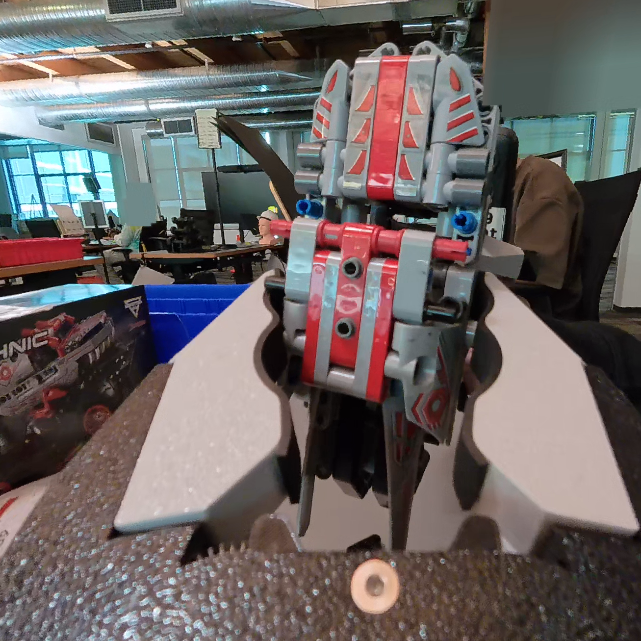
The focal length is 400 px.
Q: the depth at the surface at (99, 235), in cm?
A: 483.3 cm
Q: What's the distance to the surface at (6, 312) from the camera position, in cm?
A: 35.2 cm
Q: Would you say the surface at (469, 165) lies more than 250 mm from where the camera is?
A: No
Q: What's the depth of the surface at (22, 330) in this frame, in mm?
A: 346 mm
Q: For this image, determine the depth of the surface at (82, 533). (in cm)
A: 6.6 cm
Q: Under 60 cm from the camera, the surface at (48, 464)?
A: Yes
